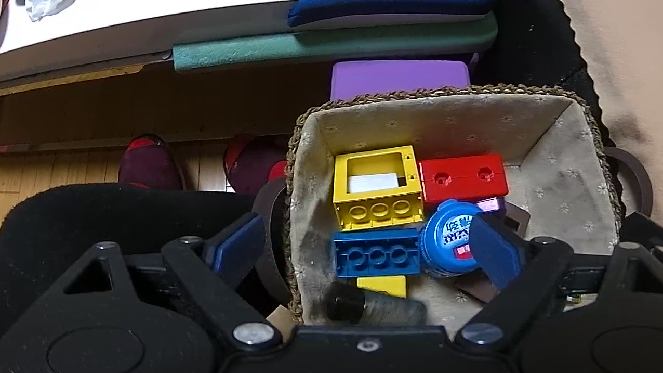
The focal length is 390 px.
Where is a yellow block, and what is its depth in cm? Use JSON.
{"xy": [393, 285], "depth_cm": 26.9}
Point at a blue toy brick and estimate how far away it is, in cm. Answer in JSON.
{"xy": [385, 250], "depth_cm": 27.7}
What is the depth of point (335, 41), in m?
0.392
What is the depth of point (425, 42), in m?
0.401
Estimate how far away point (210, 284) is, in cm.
7.4
